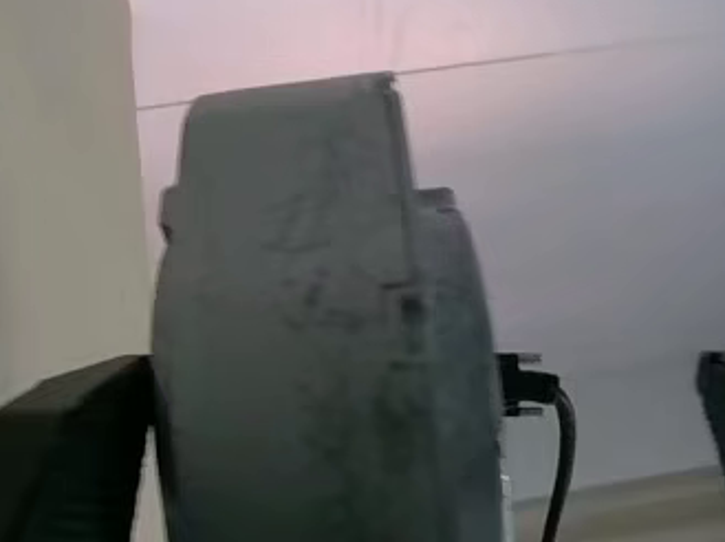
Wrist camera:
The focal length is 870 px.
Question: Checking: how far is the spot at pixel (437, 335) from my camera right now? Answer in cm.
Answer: The camera is 8.3 centimetres from the spot at pixel (437, 335).

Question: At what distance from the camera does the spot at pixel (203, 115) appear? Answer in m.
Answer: The depth is 0.106 metres.

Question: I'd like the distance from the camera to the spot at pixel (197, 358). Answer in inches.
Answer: Its depth is about 3.3 inches.

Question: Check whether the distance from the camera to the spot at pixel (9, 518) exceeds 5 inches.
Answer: no

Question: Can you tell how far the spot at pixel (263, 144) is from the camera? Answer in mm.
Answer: 101 millimetres from the camera.

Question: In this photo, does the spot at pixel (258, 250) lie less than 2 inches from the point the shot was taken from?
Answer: no

